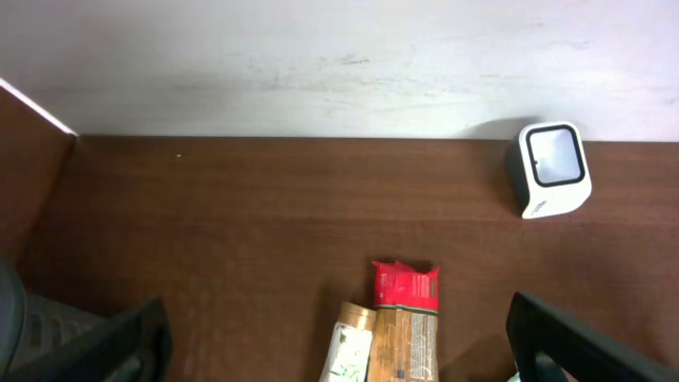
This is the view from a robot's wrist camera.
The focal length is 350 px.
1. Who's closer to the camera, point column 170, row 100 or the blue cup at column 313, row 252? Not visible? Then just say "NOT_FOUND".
NOT_FOUND
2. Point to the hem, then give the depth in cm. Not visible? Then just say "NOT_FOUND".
NOT_FOUND
